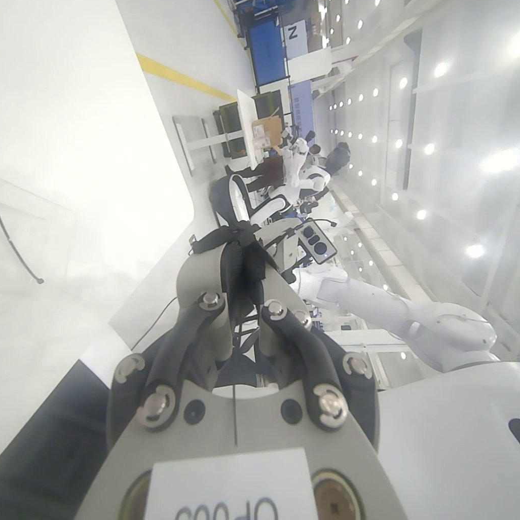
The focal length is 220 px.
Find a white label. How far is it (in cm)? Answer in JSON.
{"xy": [269, 485], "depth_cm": 4.7}
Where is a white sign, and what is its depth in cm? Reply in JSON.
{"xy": [296, 45], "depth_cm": 505.0}
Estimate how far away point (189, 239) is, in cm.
190.4
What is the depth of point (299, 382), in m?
0.070
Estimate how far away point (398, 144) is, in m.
5.305
